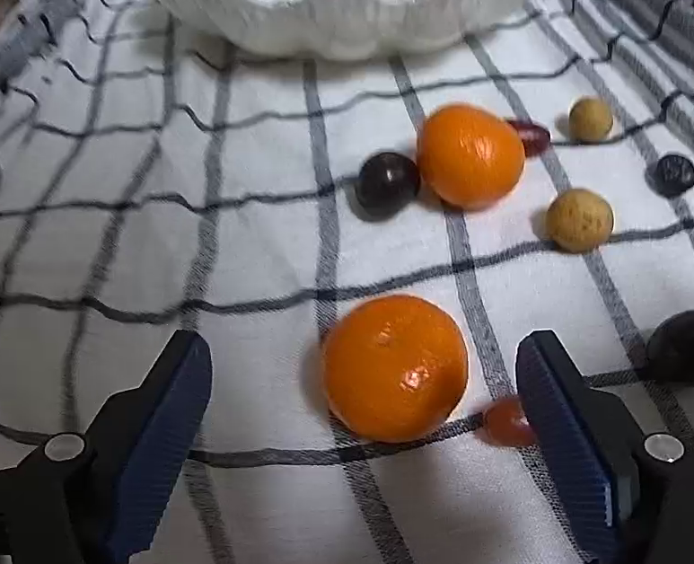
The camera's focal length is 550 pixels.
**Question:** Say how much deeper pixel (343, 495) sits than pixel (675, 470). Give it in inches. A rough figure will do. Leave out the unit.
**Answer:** 4

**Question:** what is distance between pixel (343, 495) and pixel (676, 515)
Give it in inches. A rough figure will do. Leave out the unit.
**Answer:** 5

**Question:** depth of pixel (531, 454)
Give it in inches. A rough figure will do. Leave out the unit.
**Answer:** 6

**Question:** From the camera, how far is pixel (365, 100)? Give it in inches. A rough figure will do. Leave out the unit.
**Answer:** 11

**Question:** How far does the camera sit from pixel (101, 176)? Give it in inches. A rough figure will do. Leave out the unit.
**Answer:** 10

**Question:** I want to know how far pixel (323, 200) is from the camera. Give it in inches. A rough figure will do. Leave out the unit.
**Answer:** 9

